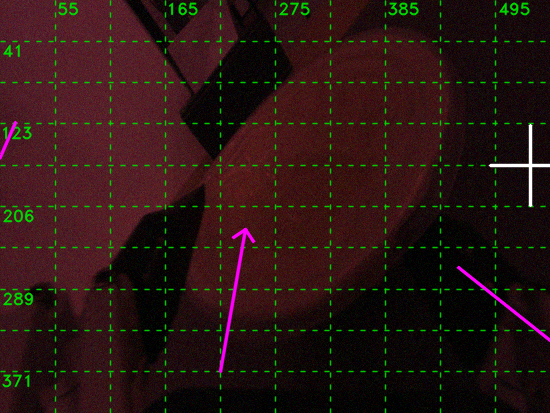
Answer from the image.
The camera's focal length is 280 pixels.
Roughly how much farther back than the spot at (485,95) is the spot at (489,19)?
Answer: 3.6 cm
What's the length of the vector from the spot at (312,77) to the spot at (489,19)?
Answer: 14.4 cm
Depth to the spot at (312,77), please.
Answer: 20.1 cm
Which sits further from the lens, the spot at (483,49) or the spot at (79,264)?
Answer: the spot at (79,264)
